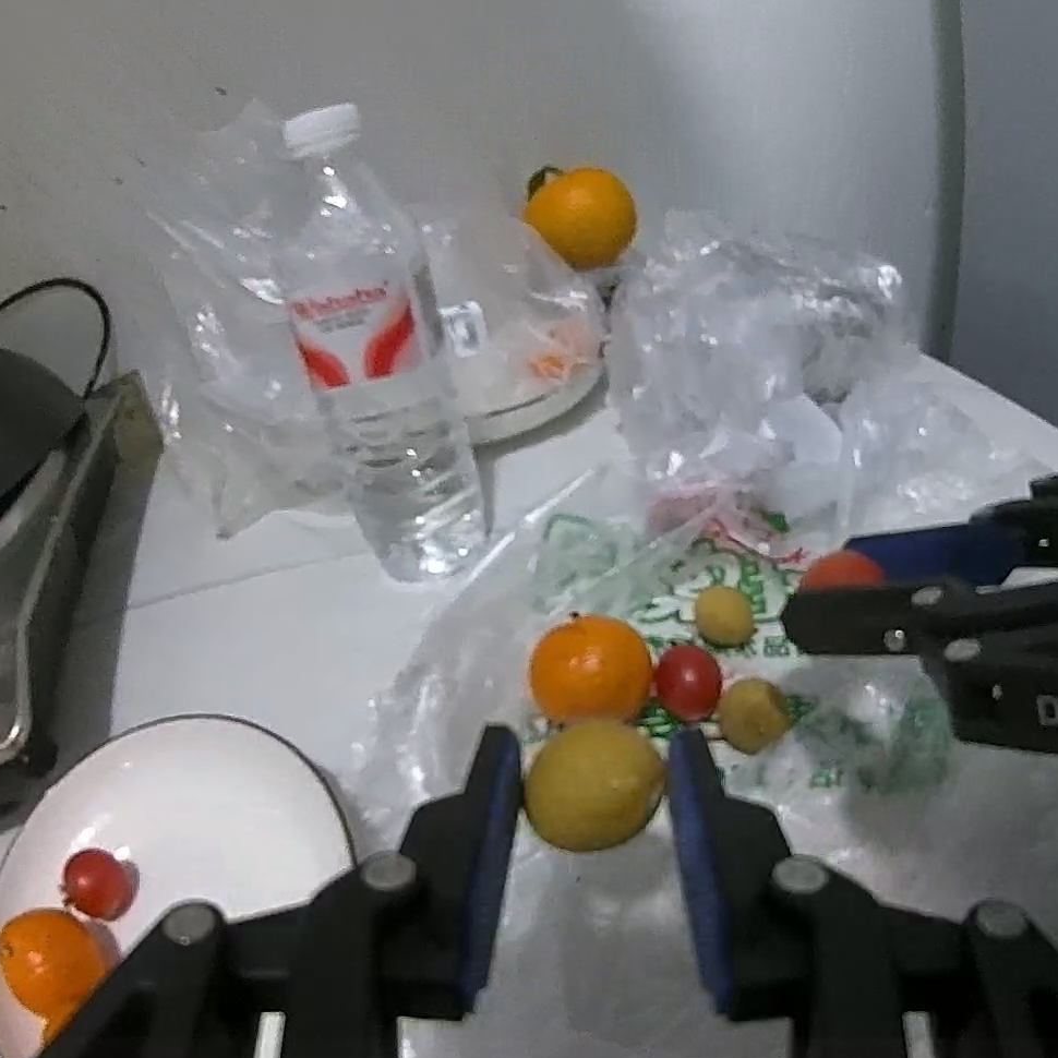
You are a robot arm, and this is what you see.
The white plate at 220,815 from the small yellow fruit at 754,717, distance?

20.5 cm

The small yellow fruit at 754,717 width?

2.5 cm

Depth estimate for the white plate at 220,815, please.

22.0 cm

